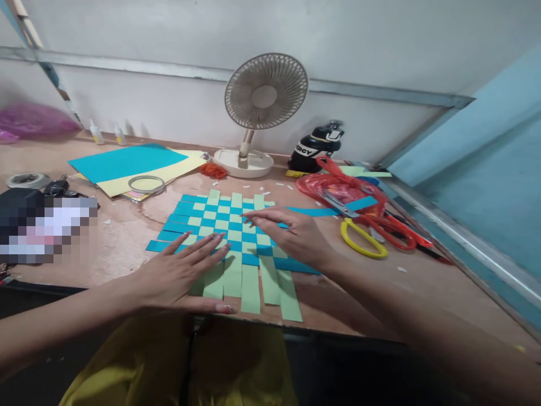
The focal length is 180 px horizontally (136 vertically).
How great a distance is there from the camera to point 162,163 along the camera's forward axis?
0.444m

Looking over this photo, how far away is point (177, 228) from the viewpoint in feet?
1.010

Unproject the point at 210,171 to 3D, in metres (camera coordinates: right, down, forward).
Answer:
(-0.164, -0.120, 0.472)

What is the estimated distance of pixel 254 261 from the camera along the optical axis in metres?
0.313

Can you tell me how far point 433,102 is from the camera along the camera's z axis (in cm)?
60.9

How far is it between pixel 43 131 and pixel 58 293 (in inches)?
30.78

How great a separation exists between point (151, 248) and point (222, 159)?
383 mm

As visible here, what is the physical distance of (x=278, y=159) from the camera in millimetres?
667

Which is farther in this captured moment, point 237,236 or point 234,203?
point 234,203

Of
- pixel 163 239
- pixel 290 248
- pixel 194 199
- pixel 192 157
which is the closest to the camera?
pixel 290 248

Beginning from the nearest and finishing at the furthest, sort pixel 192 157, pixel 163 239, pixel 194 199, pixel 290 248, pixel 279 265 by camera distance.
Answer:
pixel 290 248, pixel 163 239, pixel 279 265, pixel 194 199, pixel 192 157

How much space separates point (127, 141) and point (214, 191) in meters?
0.476

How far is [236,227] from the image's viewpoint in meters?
0.361

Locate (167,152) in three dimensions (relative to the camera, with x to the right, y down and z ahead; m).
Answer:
(-0.334, -0.227, 0.513)

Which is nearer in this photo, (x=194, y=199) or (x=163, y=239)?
(x=163, y=239)

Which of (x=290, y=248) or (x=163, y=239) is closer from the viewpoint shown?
(x=290, y=248)

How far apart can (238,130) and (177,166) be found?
28.1 centimetres

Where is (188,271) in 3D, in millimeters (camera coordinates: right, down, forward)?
(-107, 122, 216)

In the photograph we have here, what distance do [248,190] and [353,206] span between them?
0.821 feet

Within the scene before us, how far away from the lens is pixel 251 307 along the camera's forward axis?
253mm

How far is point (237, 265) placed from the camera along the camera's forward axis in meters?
0.293

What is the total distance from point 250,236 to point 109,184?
0.360 metres

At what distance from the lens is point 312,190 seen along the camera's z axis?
1.735 feet
